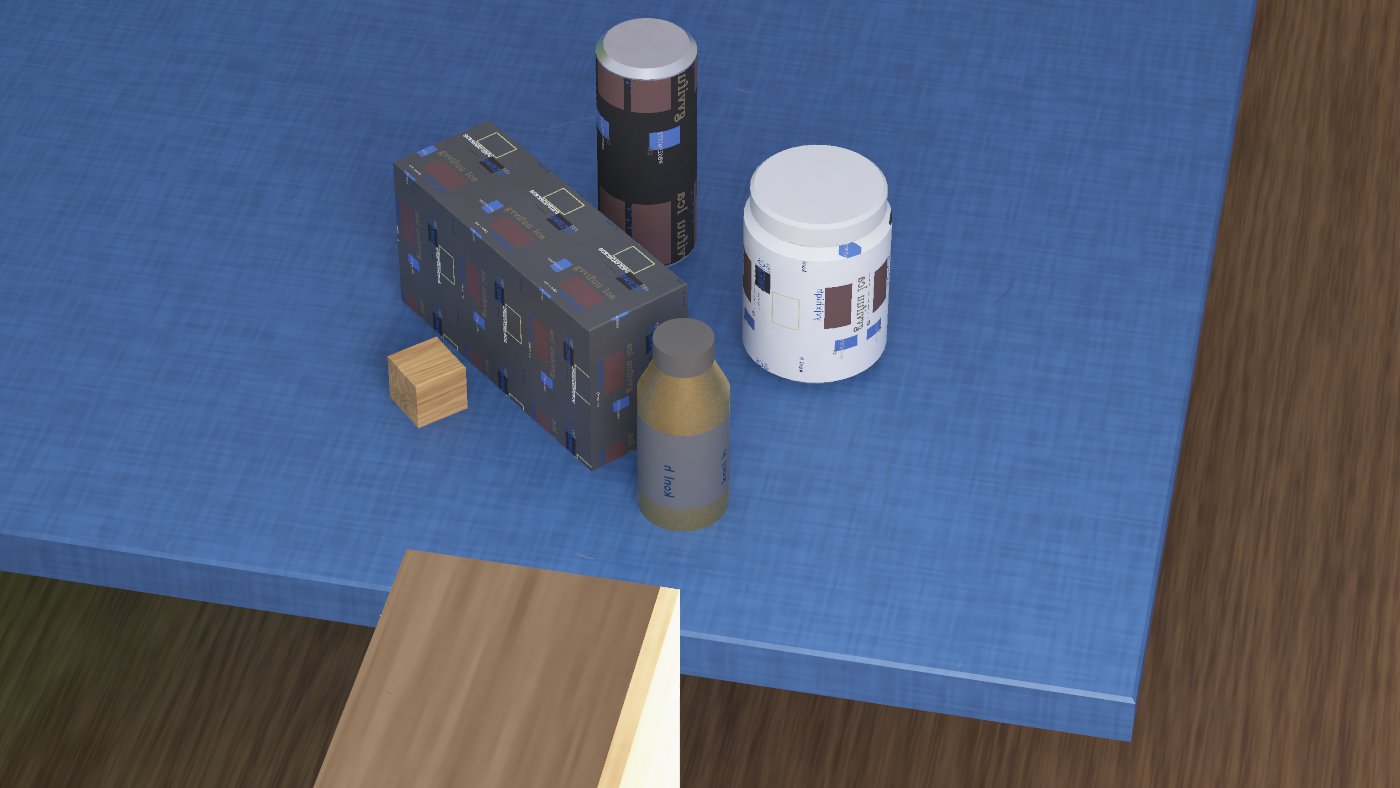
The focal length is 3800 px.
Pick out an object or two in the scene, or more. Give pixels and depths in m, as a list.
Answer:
- block (427,382): 1.934 m
- bottle (683,429): 1.848 m

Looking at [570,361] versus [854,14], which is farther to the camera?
[854,14]

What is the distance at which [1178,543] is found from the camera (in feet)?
9.38

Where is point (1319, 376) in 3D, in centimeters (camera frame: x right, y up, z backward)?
(49.0, 1.4, -300.7)

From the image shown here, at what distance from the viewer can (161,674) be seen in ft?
9.02

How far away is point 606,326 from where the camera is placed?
6.136 ft

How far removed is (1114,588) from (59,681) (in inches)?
43.72

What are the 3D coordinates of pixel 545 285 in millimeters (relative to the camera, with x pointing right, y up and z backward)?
(-77, 54, -1890)

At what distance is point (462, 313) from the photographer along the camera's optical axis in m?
1.97

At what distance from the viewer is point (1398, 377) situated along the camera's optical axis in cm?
300.6

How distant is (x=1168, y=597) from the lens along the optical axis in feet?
9.24

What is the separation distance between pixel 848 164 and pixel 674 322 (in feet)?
0.51

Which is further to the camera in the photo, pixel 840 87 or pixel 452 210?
pixel 840 87

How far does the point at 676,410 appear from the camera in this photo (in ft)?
6.05

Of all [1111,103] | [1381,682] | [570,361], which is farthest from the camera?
[1381,682]

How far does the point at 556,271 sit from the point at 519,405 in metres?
0.10

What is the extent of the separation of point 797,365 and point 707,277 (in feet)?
0.34

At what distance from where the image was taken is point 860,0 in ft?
7.35
